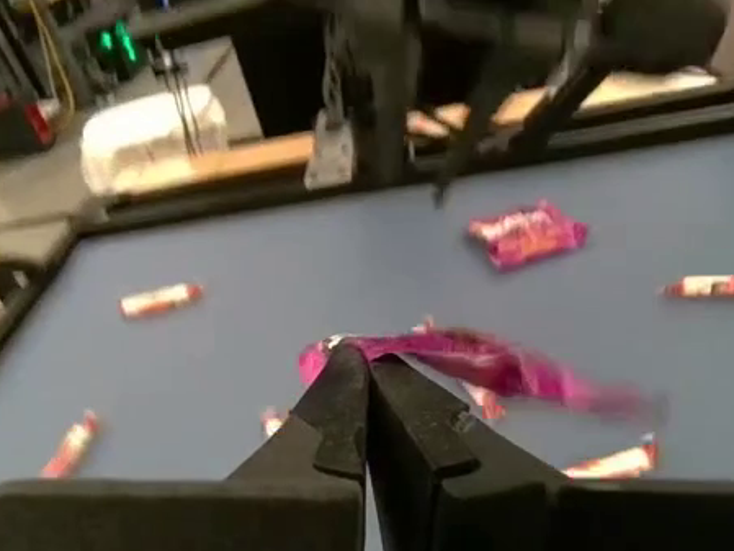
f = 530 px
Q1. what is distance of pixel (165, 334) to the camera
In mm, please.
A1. Approx. 442 millimeters

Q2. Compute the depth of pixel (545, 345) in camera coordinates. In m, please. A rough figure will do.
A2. Approx. 0.36 meters

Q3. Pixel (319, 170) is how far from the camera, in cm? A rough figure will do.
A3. Approx. 57 centimeters

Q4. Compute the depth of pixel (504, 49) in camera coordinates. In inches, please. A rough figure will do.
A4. Approx. 9 inches

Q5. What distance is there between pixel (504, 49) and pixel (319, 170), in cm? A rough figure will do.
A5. Approx. 37 centimeters

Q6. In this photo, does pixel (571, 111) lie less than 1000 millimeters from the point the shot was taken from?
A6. Yes

